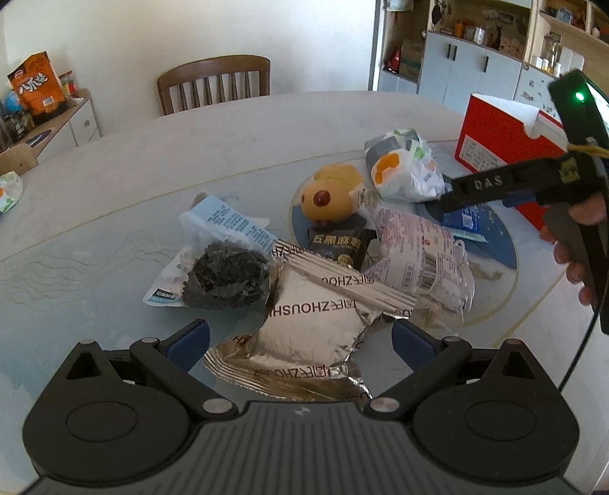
Does the surface at x=111, y=299 appear deeper in the image than the surface at x=512, y=95? Return JSON.
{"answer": false}

Quick one: depth of the surface at x=330, y=178? In centimetres, please. Return JSON.
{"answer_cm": 23.1}

How far away from the viewer does the surface at x=107, y=221 sit? In centimetres, please. Return JSON.
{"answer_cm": 26.6}

Say the depth of the surface at x=295, y=79. In centimetres, please. Return JSON.
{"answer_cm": 111.8}

What's the camera-distance offset of the surface at x=341, y=112 beyond the surface at x=440, y=324? In centimetres, please. Return JSON.
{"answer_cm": 28.7}

How far apart are the surface at x=341, y=112 and the surface at x=440, y=324 in real space, point to point? In centimetres, please. Return JSON.
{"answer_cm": 42.5}

